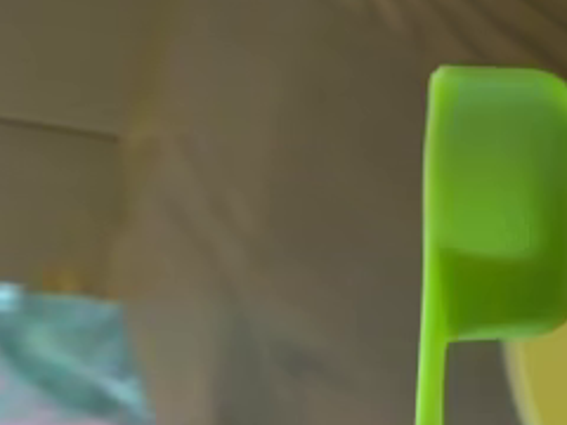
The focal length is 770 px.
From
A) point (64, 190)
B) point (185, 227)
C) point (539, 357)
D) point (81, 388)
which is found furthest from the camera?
point (81, 388)

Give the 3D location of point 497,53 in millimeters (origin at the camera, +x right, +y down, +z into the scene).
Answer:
(94, -70, 328)

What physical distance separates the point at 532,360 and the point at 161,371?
23.53 inches

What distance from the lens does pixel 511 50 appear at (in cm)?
31.9

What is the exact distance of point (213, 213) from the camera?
2.128 ft

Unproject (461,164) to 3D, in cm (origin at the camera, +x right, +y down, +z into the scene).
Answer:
(2.5, -0.7, 10.3)

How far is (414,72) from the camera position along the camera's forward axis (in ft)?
1.275

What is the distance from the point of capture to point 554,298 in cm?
10.0

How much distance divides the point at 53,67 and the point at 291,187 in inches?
17.18

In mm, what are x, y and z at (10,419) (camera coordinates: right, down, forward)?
(-339, 263, 1026)

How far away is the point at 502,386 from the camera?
0.985 feet

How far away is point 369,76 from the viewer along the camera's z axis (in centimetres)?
43.1

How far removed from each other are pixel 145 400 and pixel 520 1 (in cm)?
58.6

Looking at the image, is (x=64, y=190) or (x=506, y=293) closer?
(x=506, y=293)

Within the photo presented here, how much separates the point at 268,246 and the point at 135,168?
1.338 ft

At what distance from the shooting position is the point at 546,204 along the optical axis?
0.330 ft

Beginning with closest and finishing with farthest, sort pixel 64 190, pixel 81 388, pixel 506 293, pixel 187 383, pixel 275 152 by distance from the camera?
pixel 506 293, pixel 275 152, pixel 187 383, pixel 64 190, pixel 81 388

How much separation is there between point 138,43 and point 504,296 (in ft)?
2.661

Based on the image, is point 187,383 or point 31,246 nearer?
point 187,383

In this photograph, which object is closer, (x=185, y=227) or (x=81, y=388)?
(x=185, y=227)

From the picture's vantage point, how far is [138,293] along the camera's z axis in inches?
33.30

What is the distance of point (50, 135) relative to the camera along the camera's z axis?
88.4cm

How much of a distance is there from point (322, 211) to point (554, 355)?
29.7 centimetres
